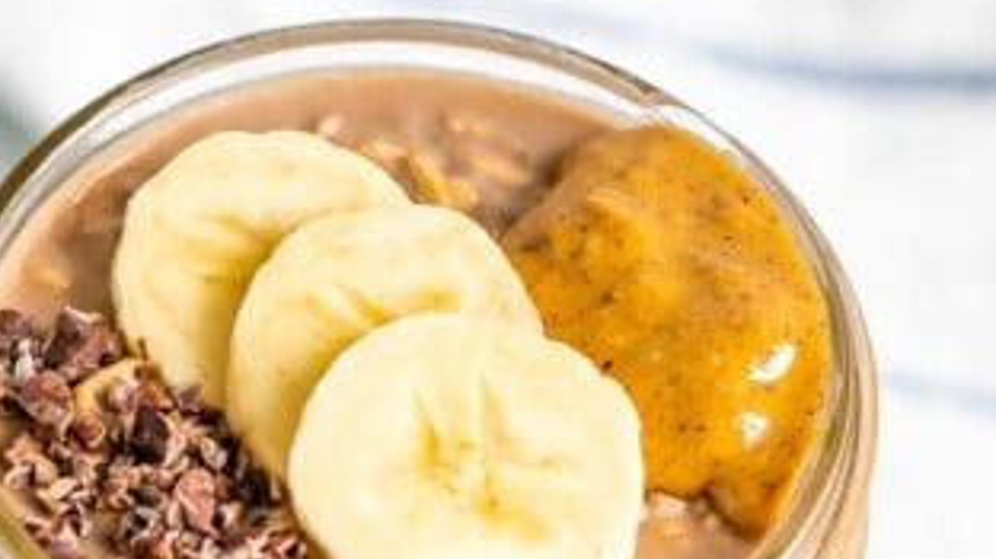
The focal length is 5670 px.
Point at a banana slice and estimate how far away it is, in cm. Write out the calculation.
Position in the image: (470, 477)
Opposite edges: (308, 404), (633, 554)
Apparent span = sqrt((633 - 308)**2 + (554 - 404)**2) = 358 px
Real span ~ 3.2 cm
Distance from the camera = focal length * real span / apparent span = 5670 * 3.2 / 358 = 50.7 cm
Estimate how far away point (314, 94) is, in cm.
54.7
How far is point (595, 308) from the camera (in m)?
0.518
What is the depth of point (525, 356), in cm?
50.9
